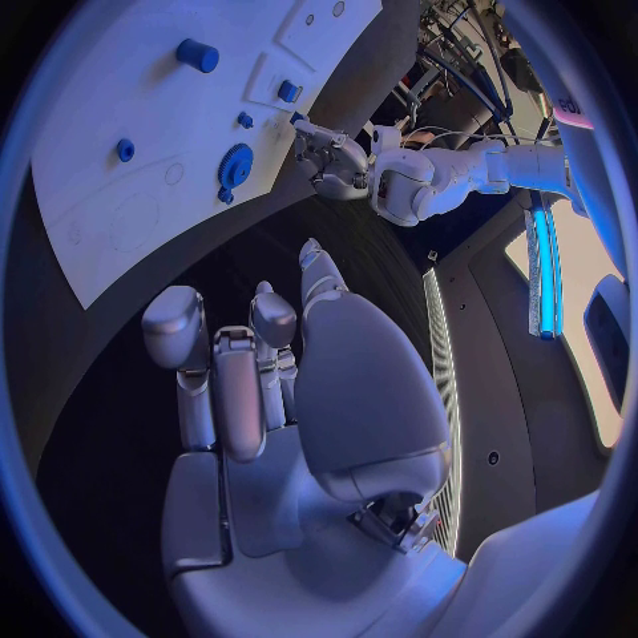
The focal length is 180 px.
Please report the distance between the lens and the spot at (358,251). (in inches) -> 55.5 inches
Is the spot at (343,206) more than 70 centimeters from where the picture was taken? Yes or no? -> Yes
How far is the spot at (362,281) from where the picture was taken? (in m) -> 1.269 meters
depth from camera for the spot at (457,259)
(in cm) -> 208.2 centimeters
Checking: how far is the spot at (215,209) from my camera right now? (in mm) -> 257 millimeters
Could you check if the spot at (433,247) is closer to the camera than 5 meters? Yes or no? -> Yes
